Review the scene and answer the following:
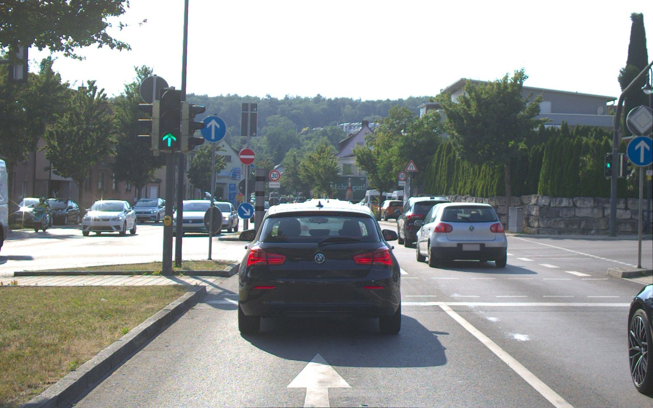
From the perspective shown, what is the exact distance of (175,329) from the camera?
43.7 feet

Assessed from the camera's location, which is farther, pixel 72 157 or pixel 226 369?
pixel 72 157

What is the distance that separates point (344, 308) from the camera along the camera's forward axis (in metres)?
11.7

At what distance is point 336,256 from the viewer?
1180cm

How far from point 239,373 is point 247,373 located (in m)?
0.08

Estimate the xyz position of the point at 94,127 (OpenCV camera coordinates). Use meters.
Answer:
(-13.60, -4.24, 68.99)

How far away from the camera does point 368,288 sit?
1171 cm

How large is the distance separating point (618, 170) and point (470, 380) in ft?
125

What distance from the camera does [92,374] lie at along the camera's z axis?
9082mm

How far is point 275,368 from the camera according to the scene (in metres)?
10.4

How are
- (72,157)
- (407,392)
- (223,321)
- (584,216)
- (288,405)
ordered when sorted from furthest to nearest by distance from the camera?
(72,157) → (584,216) → (223,321) → (407,392) → (288,405)

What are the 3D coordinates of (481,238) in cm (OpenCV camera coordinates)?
(342, 84, 2529)

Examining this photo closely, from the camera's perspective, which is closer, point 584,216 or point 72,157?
point 584,216

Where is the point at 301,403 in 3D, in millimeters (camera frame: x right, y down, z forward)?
(-168, 1488, 8566)

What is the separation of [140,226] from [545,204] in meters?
18.2

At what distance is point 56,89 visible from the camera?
55663mm

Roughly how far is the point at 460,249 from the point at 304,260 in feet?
45.4

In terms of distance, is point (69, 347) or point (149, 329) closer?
point (69, 347)

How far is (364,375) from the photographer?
9.98 metres

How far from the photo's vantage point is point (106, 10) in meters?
10.5

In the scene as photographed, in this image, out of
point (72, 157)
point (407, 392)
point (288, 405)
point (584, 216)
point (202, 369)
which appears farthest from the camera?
point (72, 157)

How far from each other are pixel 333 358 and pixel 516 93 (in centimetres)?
4440

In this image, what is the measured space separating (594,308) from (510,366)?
6.29m
